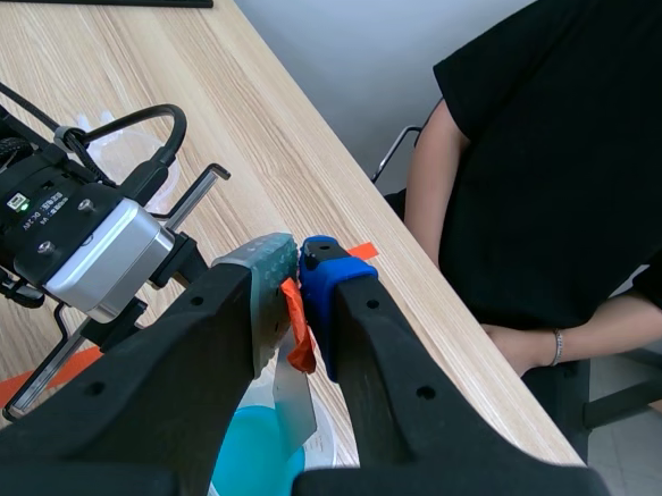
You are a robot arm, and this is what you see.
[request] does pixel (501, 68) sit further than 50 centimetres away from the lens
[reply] yes
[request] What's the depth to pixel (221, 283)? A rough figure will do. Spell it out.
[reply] ten centimetres
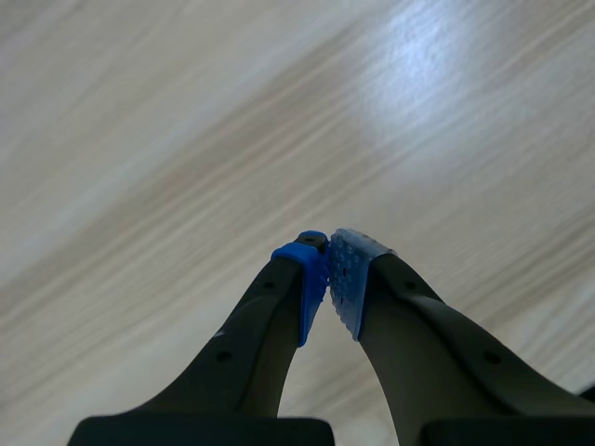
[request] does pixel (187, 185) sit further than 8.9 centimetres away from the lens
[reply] yes
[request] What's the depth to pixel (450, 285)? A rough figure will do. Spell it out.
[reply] sixteen centimetres
